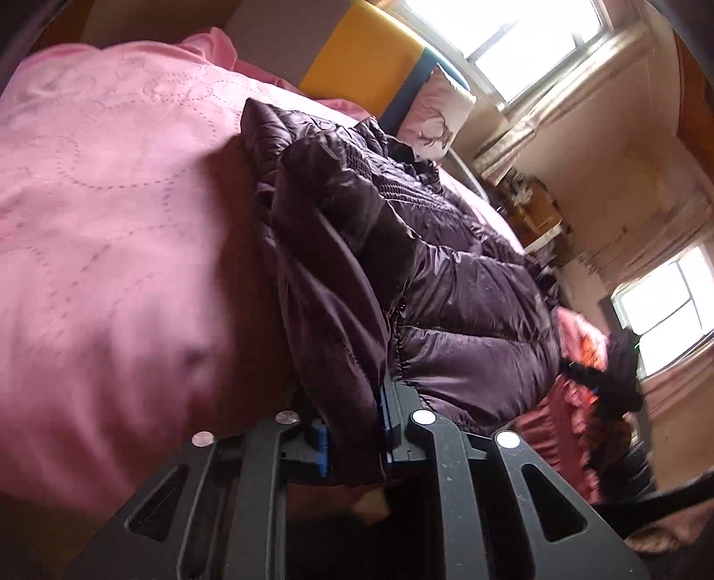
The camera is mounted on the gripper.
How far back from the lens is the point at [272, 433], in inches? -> 2.8
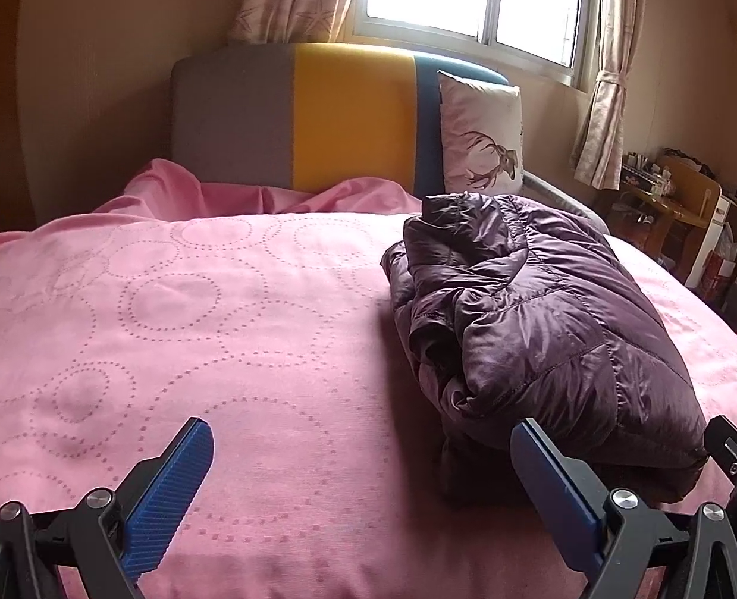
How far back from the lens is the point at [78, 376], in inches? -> 9.1
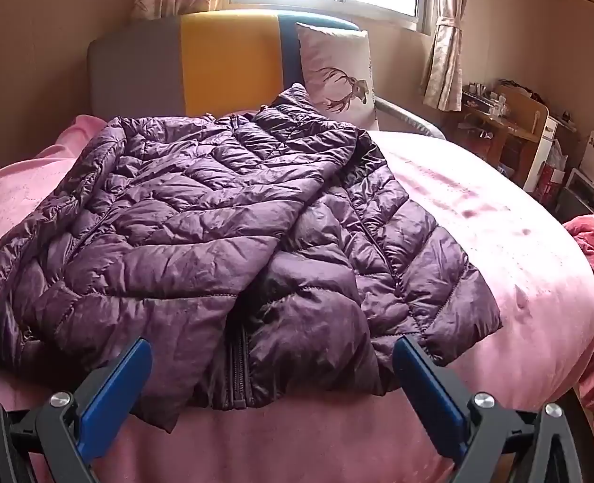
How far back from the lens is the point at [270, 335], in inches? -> 6.5
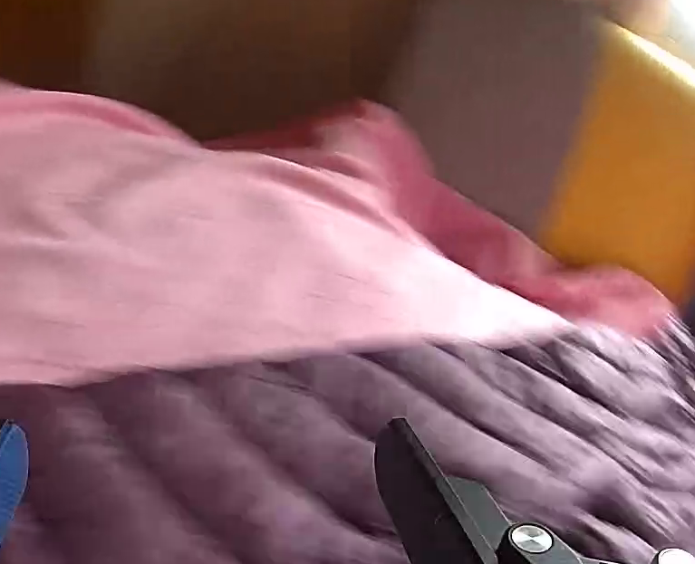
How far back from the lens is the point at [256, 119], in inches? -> 52.9
